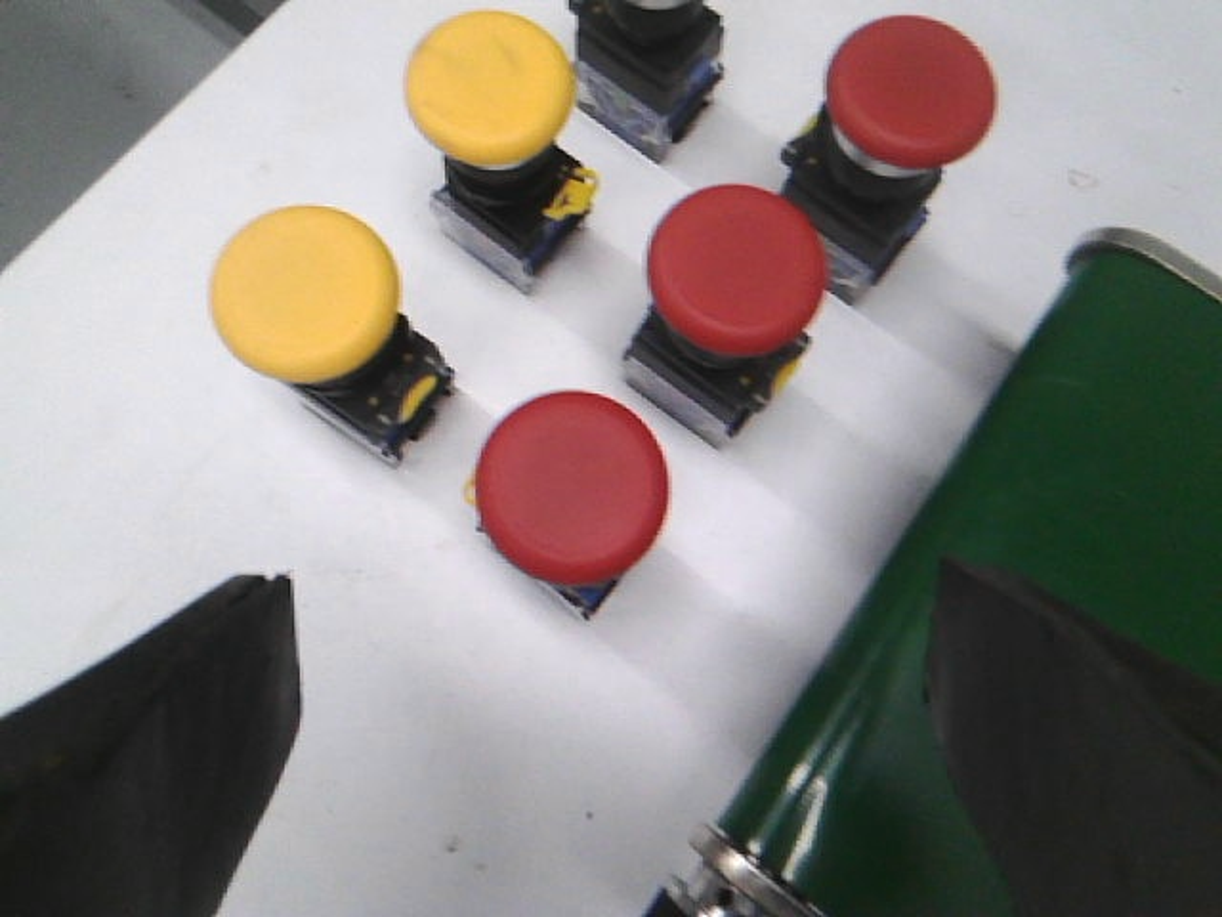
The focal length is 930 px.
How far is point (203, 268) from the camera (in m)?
0.273
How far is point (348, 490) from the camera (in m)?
0.256
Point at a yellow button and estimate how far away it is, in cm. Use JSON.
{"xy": [308, 277], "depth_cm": 19.2}
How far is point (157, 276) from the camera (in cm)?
27.2
